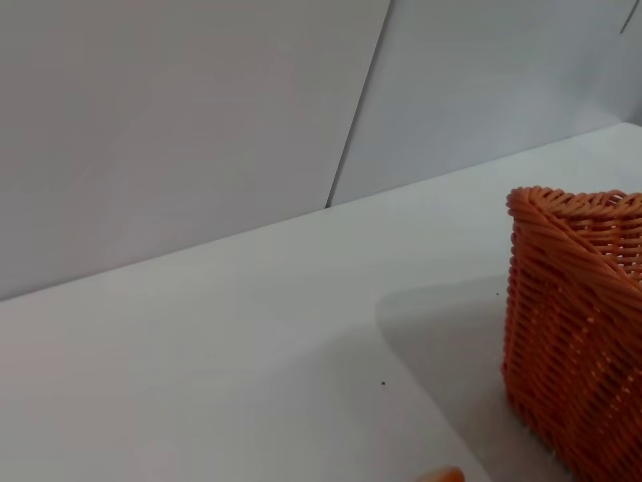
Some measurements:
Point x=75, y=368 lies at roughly 24.9 centimeters from the camera.
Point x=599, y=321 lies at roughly 22.3 centimeters from the camera.
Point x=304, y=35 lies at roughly 30.4 centimeters from the camera.
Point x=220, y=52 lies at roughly 27.4 centimeters from the camera.
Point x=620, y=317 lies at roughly 21.3 centimeters from the camera.
